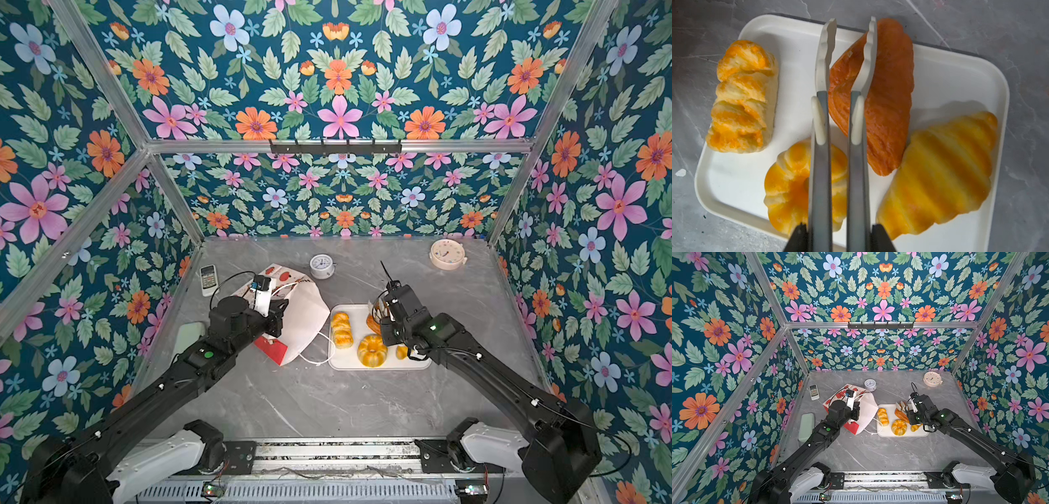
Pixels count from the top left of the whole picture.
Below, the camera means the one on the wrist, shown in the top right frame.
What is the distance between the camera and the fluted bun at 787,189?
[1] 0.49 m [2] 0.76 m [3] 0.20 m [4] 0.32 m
3
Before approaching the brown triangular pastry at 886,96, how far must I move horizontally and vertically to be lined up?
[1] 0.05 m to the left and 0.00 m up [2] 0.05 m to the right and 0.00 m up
2
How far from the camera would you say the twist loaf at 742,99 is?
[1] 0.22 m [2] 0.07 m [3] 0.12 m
1
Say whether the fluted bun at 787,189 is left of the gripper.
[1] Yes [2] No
1
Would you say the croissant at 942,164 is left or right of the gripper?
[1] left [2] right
2
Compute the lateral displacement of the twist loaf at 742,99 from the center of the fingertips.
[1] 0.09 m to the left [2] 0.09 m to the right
1
